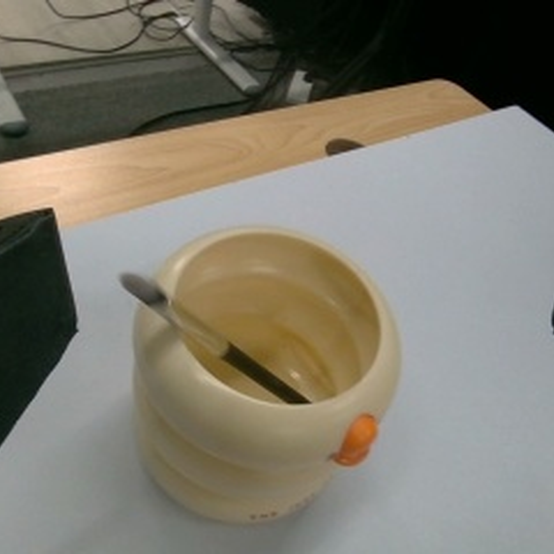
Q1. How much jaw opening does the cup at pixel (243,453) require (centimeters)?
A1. 9.5 cm

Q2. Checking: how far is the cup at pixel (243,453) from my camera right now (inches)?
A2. 6.4 in

